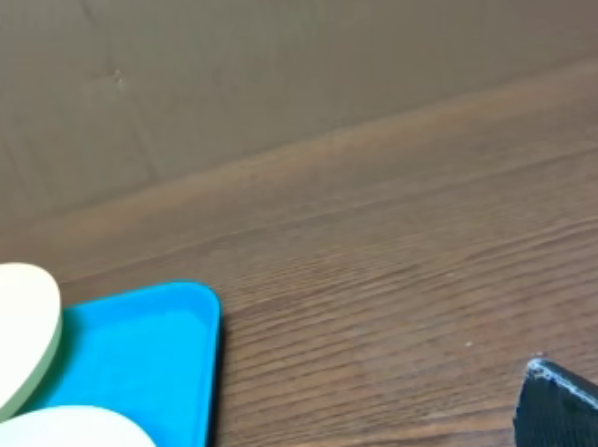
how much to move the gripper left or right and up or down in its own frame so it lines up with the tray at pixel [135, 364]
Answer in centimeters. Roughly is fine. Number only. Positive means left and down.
(+7, +21)
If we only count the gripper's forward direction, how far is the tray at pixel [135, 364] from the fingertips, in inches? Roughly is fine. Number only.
9
